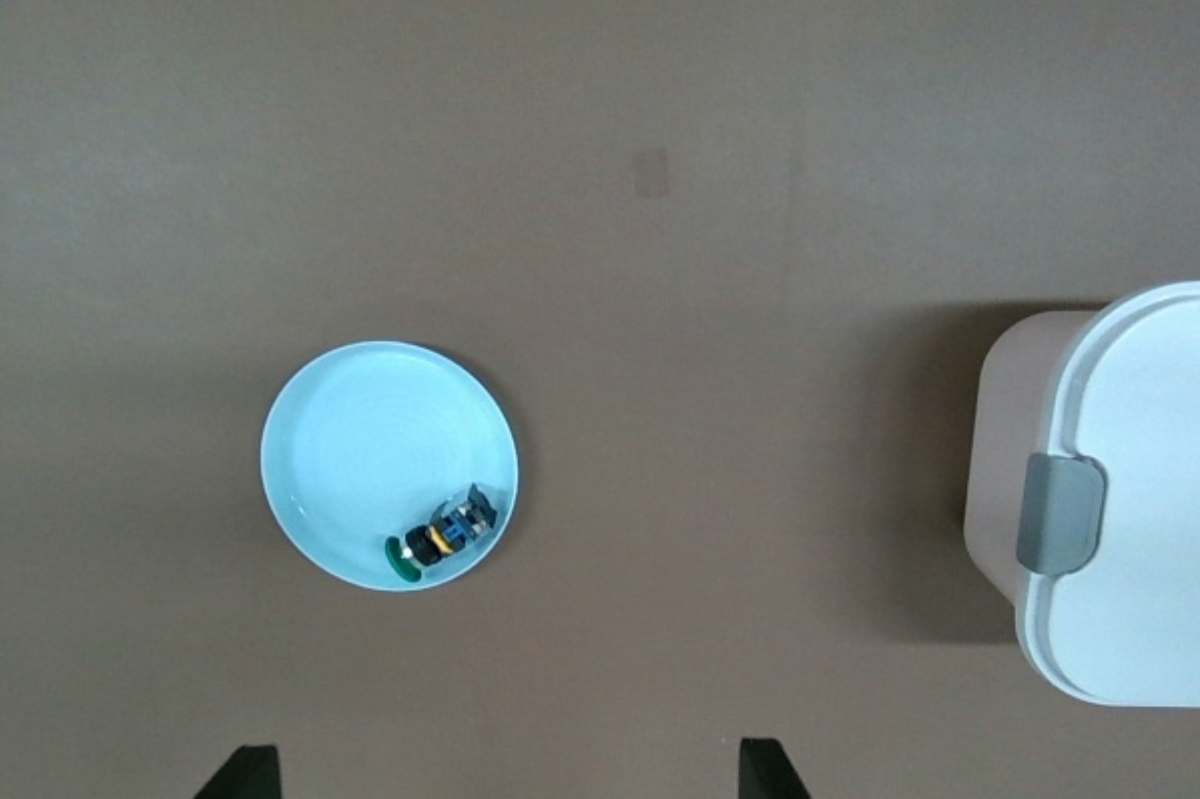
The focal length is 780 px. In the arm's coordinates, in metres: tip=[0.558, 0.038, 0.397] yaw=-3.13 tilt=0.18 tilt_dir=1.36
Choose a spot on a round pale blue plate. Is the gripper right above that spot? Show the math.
Round pale blue plate: at (382, 428)
Going straight down, the gripper lands at: (572, 399)
Offset right in the image ≈ -0.138 m
Offset up in the image ≈ -0.018 m
Image right, in the arm's axes = (cos(yaw), sin(yaw)) = (cos(-3.13), sin(-3.13)) = (-1.000, -0.012)
Image up, in the arm's axes = (-sin(yaw), cos(yaw)) = (0.012, -1.000)
Move = offset right × image right + offset up × image up = -0.138 × (-1.000, -0.012) + (-0.018) × (0.012, -1.000) = (0.138, 0.020) m
Target = tip + move = (0.558, 0.038) + (0.138, 0.020) = (0.696, 0.058) m
Distance to move = √(0.138² + 0.020²) = 0.139 m
Lined up (within 0.02 m)? 0.139 ≥ 0.02, so no
